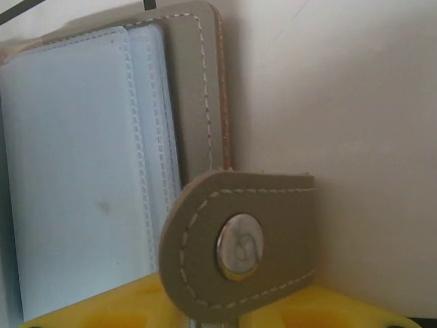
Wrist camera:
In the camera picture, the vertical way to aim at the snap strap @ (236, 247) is up.
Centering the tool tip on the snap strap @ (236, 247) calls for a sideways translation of 0.3 cm to the right.
